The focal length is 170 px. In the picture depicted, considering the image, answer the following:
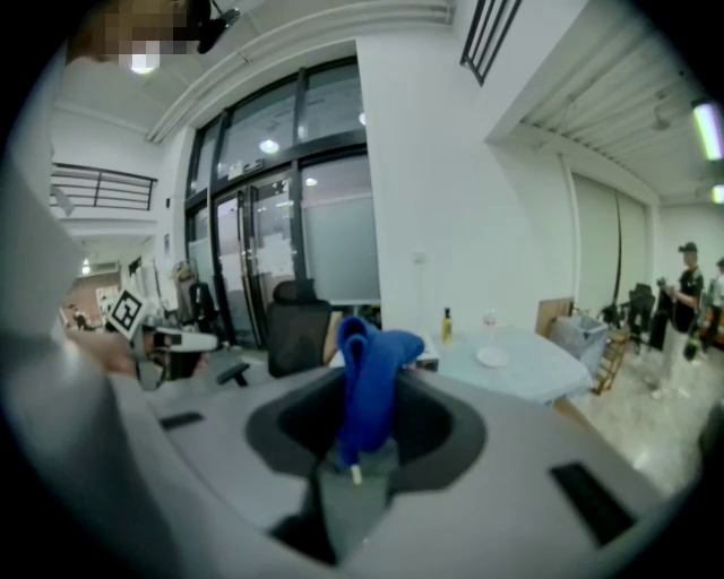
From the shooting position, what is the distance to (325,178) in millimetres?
1844

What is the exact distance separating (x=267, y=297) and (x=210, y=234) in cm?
152.0

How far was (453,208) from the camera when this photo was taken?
4.427 ft

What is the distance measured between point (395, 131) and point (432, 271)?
1425mm

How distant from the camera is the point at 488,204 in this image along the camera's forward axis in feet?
4.19

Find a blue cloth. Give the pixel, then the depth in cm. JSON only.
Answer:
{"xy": [372, 374], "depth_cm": 9.2}

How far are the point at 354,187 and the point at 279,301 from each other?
1495mm

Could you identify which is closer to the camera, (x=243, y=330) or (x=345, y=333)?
(x=345, y=333)

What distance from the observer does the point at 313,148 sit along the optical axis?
65.72 inches

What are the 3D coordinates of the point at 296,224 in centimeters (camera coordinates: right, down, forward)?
(-81.4, -71.9, 187.8)

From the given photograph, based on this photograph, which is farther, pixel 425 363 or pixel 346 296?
pixel 346 296

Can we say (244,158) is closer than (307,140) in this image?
No

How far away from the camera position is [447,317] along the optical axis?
85.2cm

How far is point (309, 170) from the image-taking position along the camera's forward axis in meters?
1.86

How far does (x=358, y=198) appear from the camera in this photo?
5.937 feet

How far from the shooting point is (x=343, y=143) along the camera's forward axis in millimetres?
1604

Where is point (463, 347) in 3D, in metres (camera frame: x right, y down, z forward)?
(0.517, 0.333, 0.793)

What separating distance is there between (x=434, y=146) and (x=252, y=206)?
7.782 ft
